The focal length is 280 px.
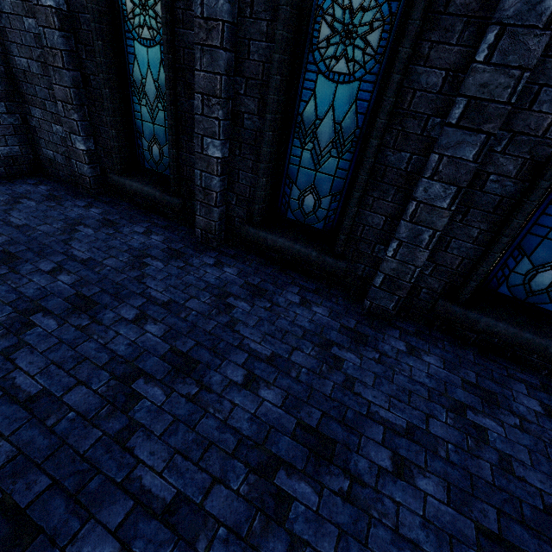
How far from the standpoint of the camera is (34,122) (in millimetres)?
5438

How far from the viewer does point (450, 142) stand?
105 inches

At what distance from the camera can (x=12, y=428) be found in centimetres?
213

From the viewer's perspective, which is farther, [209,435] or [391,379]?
[391,379]

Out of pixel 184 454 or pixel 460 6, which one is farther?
pixel 460 6

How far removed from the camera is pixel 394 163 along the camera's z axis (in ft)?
10.5

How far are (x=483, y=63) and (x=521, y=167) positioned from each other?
3.49 feet

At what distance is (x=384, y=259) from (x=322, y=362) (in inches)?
59.8

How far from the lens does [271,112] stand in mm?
3434

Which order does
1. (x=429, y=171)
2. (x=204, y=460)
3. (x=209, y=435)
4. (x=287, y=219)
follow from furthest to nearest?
(x=287, y=219), (x=429, y=171), (x=209, y=435), (x=204, y=460)

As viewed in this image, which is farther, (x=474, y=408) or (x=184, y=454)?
(x=474, y=408)

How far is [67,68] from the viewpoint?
4.41m

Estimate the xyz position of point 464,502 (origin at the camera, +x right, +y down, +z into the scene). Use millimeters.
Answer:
(1514, 1818, 2217)

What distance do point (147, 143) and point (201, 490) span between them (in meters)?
5.24

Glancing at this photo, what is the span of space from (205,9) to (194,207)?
8.49 feet

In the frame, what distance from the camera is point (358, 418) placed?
2648 mm

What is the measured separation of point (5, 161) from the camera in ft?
18.0

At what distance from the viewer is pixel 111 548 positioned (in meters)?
1.70

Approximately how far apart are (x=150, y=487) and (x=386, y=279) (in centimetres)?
320

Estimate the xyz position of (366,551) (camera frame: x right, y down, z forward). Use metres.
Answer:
(0.61, 1.88, 1.88)

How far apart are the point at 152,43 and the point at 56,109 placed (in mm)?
2372

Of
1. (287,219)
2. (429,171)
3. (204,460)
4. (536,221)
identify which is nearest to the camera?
(204,460)

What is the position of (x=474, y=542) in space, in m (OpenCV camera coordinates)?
(1.45, 1.95, 2.02)
